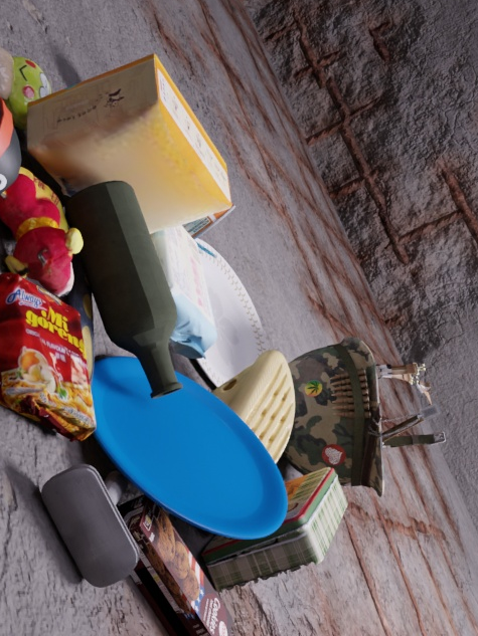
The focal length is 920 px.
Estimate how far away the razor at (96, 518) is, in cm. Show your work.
Edge pixels: (71, 467), (123, 580)
True size across the view ≈ 9.8 cm
Size in the image = √((123 − 71)² + (580 − 467)²) = 124 px
Distance from the camera = focal length × true size ÷ size in the image = 920 × 9.8 ÷ 124 = 72.7 cm
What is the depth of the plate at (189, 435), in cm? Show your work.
Edge pixels: (95, 361), (276, 530)
True size across the view ≈ 22.8 cm
Size in the image = √((276 − 95)² + (530 − 361)²) = 248 px
Distance from the camera = focal length × true size ÷ size in the image = 920 × 22.8 ÷ 248 = 84.6 cm
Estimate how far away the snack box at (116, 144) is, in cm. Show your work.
Edge pixels: (56, 181), (201, 123)
True size across the view ≈ 16.2 cm
Size in the image = √((201 − 56)² + (181 − 123)²) = 156 px
Distance from the camera = focal length × true size ÷ size in the image = 920 × 16.2 ÷ 156 = 95.5 cm
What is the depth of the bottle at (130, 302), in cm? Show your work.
Edge pixels: (93, 185), (170, 393)
True size across the view ≈ 21.2 cm
Size in the image = √((170 − 93)² + (393 − 185)²) = 222 px
Distance from the camera = focal length × true size ÷ size in the image = 920 × 21.2 ÷ 222 = 87.9 cm
